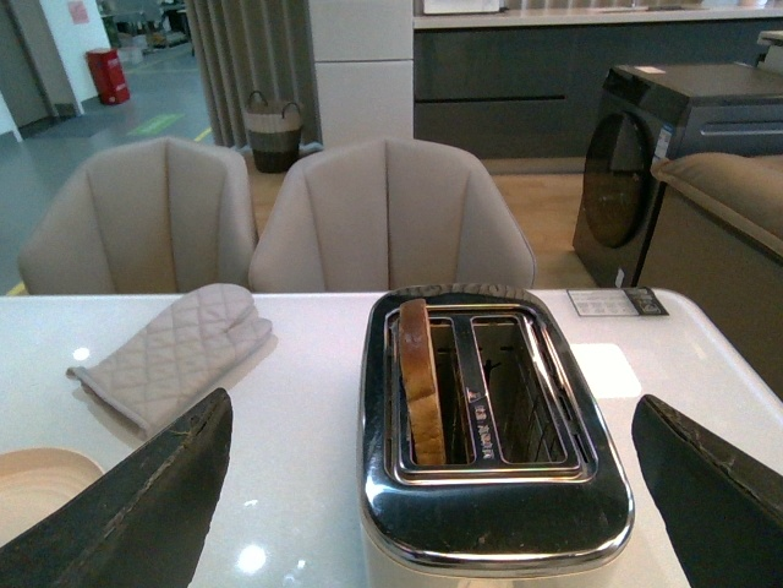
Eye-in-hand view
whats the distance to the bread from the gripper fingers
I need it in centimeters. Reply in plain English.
The bread is located 19.9 cm from the end effector's fingertips.
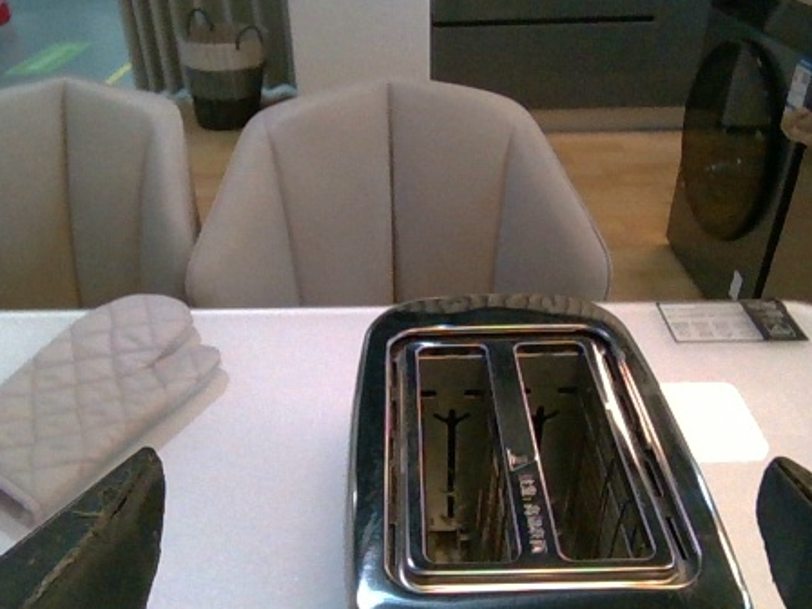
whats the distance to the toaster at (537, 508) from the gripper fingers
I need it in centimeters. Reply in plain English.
The toaster at (537, 508) is located 21.3 cm from the end effector's fingertips.
